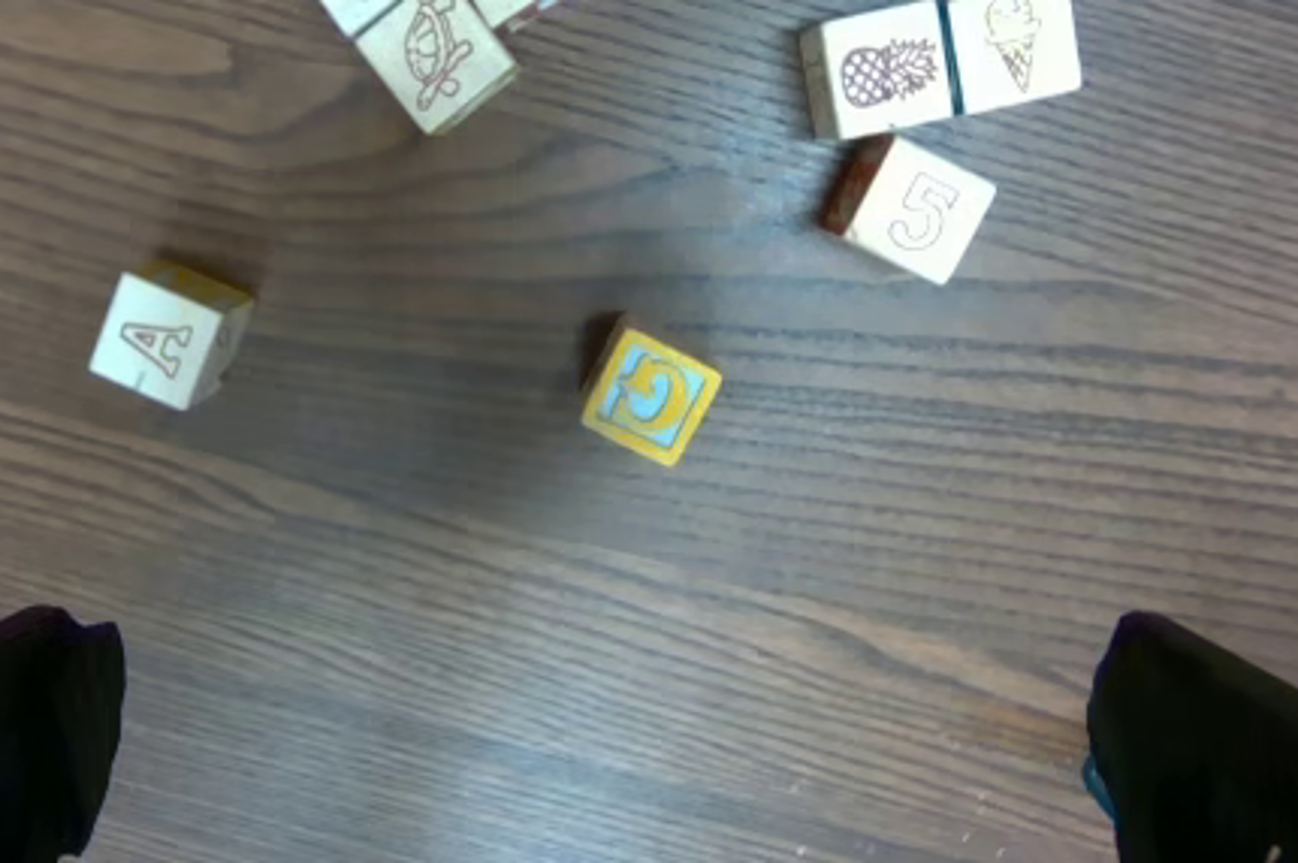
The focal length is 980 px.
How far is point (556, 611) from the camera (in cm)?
30.9
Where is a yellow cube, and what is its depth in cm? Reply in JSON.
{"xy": [656, 384], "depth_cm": 26.5}
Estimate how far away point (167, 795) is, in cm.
32.5
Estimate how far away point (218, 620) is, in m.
0.313
